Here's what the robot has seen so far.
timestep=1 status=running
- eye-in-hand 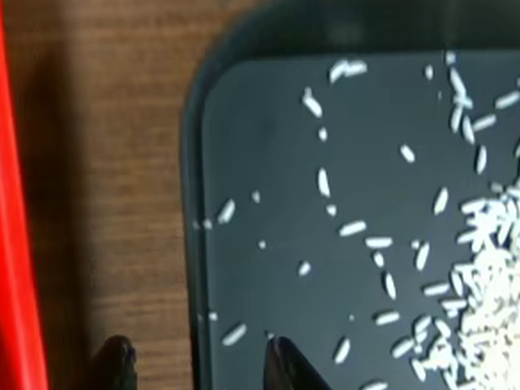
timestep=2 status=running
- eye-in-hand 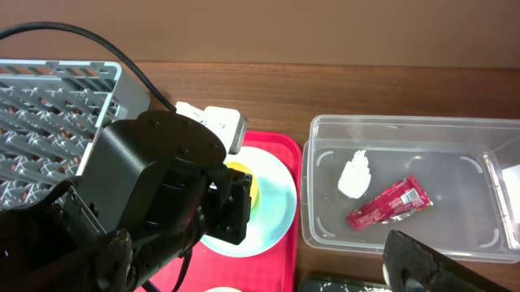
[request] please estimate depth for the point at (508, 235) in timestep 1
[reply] Roughly 15.9 cm.
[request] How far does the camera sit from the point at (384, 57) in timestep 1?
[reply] Roughly 14.4 cm.
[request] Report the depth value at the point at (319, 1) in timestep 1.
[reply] Roughly 13.3 cm.
